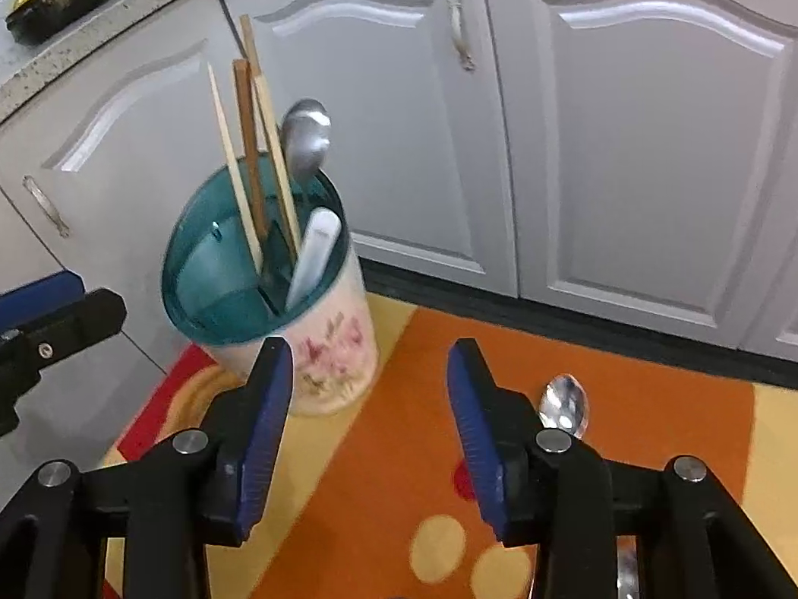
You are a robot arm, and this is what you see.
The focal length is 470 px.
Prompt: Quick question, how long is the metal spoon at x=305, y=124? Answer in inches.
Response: 2.1

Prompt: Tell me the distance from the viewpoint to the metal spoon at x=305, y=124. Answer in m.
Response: 0.273

